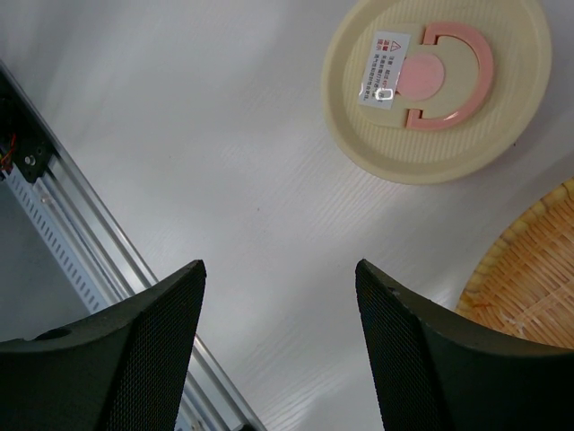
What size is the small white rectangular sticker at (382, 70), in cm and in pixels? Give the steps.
True size ≈ 4.0 cm
Edges: (373, 106), (393, 33)
Size in the image = √((393 − 373)² + (106 − 33)²) = 76 px
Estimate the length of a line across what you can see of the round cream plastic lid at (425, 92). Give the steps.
True size ≈ 11.1 cm
Edges: (322, 92), (544, 92)
Size in the image = 544 − 322 = 222 px
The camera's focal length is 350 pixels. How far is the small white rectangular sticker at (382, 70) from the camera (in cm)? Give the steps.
Depth = focal length × true size / size in the image = 350 × 4.0 / 76 = 18.4 cm
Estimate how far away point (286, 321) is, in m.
0.323
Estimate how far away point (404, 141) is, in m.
0.196
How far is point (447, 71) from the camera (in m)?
0.179
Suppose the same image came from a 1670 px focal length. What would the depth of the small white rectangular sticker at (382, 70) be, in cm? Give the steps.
Depth = focal length × true size / size in the image = 1670 × 4.0 / 76 = 87.9 cm
